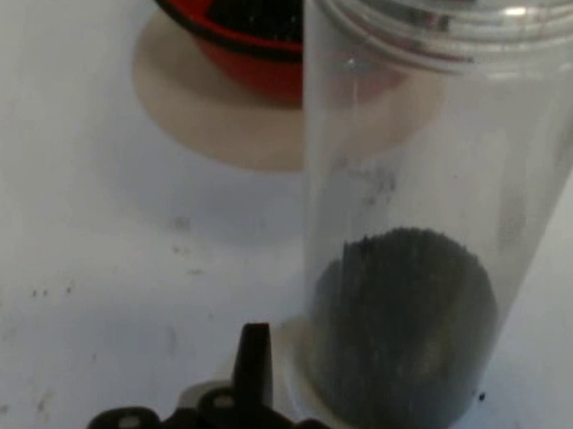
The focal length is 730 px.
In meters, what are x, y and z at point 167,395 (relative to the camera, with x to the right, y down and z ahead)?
(-0.042, 0.065, 0.263)

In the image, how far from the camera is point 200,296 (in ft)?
0.946

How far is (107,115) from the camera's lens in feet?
1.158

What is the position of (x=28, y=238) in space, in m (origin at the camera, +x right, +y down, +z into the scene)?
(-0.108, 0.010, 0.309)

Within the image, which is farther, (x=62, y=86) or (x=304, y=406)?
(x=62, y=86)

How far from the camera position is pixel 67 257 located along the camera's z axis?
0.302 meters

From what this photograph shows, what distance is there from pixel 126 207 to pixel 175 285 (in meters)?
0.047

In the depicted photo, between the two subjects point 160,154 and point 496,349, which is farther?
point 160,154

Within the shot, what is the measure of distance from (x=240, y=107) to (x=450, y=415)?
0.178 meters

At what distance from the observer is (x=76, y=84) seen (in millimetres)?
367

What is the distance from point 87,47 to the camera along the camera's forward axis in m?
0.384

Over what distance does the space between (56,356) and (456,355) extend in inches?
5.78

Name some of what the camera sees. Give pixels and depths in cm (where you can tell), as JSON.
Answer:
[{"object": "jar", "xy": [451, 169]}, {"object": "bowl", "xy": [223, 1], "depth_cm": 37.6}]

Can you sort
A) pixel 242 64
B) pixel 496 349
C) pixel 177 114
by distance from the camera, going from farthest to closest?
pixel 177 114 → pixel 242 64 → pixel 496 349

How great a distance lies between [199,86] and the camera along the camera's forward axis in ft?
1.193

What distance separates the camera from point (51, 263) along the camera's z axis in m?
0.301

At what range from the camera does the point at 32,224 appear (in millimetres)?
313

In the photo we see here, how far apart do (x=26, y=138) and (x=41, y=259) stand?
0.237ft
